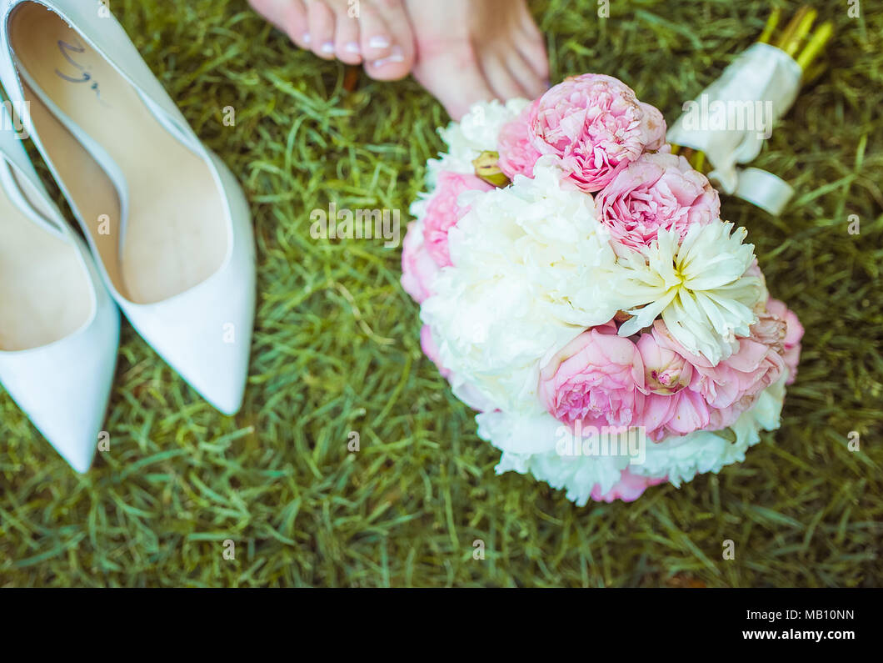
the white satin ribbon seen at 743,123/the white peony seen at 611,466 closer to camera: The white peony
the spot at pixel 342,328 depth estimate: 51.9 centimetres
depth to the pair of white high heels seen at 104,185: 51.4 centimetres
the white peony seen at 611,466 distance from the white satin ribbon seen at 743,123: 21.2 centimetres
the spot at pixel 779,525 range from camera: 51.2 centimetres
